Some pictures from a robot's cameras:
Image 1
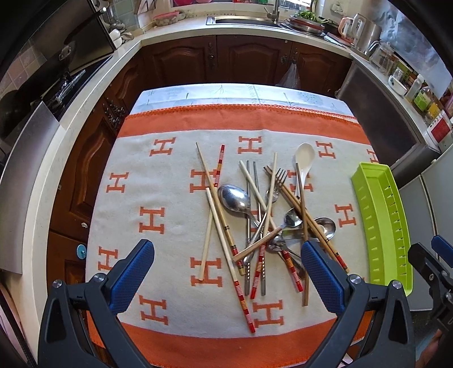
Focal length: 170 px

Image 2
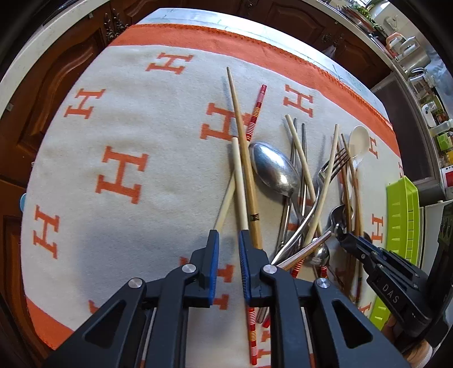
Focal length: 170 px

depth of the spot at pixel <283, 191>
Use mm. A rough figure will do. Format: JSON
{"result_mm": 155}
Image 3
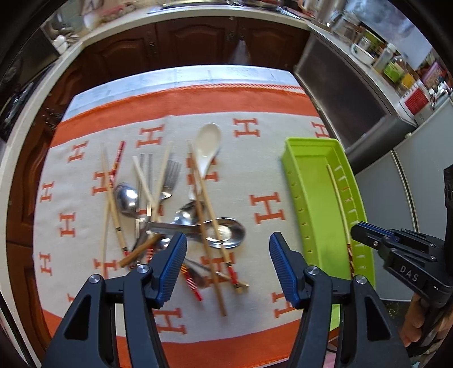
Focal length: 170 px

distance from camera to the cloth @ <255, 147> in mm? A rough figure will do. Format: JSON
{"result_mm": 289}
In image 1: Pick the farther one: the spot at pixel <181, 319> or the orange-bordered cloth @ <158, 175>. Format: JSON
{"result": "orange-bordered cloth @ <158, 175>"}
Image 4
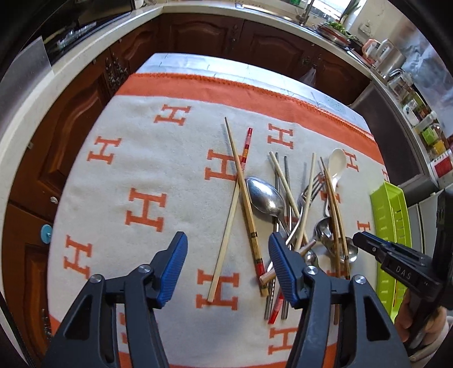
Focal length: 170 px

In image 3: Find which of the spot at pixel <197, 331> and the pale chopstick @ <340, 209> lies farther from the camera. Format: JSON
{"result": "pale chopstick @ <340, 209>"}
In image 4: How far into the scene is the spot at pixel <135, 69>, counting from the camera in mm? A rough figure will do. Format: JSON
{"result_mm": 436}
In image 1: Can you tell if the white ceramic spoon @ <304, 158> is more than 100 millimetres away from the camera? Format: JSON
{"result": true}
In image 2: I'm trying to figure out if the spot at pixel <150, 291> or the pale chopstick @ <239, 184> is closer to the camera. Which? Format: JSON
{"result": "spot at pixel <150, 291>"}
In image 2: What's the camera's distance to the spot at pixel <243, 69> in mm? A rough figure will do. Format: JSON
{"result_mm": 186}
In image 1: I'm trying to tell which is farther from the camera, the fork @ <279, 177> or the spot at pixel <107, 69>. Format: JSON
{"result": "spot at pixel <107, 69>"}
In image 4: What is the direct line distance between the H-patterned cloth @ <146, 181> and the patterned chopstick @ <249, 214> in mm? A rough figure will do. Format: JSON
{"result_mm": 128}
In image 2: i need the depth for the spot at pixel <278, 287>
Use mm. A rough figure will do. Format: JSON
{"result_mm": 65}
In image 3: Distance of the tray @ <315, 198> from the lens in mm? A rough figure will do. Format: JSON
{"result_mm": 266}
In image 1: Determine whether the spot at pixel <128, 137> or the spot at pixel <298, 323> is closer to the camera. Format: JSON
{"result": "spot at pixel <298, 323>"}
